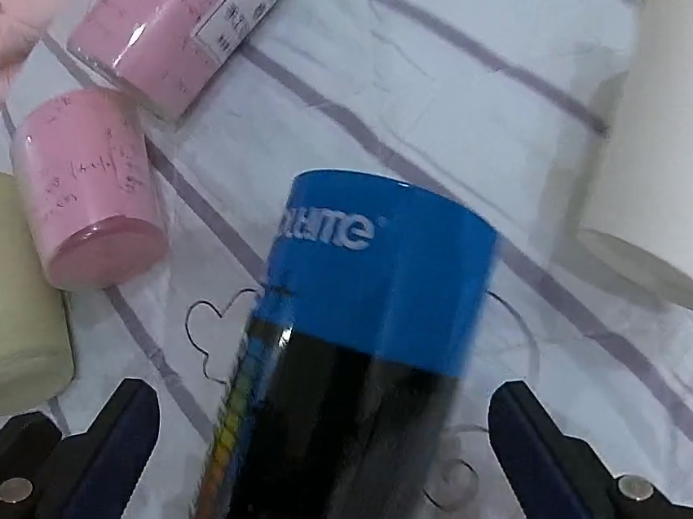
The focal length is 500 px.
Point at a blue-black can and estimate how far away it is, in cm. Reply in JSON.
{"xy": [359, 332], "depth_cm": 11.5}
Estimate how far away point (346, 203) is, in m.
0.12
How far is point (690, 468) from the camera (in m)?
0.12
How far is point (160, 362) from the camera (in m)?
0.20
